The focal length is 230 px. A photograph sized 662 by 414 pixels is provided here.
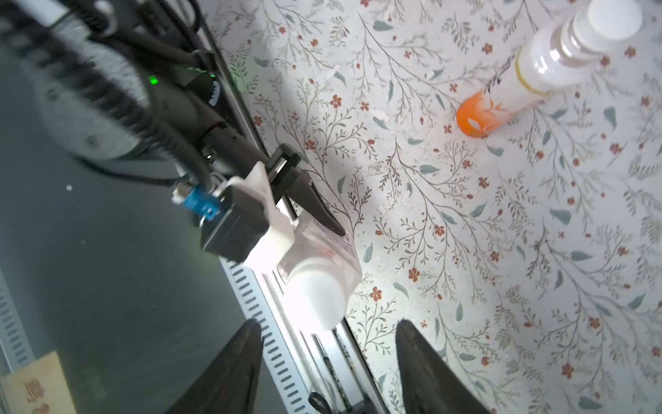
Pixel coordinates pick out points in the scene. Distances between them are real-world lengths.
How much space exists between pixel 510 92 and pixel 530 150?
15.8 cm

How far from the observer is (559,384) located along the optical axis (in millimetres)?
334

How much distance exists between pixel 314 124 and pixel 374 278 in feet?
0.800

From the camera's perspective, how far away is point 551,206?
0.347 m

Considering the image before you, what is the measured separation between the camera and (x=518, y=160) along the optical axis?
353 mm

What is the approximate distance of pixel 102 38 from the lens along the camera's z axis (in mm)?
124

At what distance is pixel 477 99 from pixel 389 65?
0.464ft

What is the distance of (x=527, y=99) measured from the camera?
0.241m

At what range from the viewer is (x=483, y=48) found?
36.4cm

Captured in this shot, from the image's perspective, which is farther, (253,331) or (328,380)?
(328,380)

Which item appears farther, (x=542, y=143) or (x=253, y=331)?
(x=542, y=143)

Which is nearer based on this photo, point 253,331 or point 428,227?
point 253,331

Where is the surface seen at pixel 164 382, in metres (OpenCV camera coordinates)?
(-0.255, 0.261, 0.360)

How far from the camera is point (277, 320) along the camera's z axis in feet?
1.169

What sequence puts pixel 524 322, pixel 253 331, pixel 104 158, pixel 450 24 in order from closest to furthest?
pixel 253 331 → pixel 104 158 → pixel 524 322 → pixel 450 24

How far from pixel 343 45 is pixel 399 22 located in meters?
0.094

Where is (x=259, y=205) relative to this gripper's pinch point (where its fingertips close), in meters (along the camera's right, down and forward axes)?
(-0.049, -0.049, 0.069)

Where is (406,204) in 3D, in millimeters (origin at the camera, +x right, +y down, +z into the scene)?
(121, 2, 357)

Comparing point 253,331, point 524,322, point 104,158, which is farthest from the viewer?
point 524,322

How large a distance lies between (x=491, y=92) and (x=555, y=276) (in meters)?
0.274

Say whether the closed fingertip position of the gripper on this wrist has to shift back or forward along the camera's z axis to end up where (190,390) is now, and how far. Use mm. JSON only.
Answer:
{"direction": "back", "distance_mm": 35}

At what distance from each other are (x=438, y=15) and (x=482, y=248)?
34.9cm

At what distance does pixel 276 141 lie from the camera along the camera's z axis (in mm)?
371

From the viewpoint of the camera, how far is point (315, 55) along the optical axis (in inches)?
14.79

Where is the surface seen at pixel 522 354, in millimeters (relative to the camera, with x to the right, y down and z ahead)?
(284, 207, 338)

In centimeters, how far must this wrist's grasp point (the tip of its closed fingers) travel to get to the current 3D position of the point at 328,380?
32.2

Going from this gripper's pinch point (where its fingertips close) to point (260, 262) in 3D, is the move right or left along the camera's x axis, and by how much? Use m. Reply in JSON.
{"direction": "left", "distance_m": 0.049}
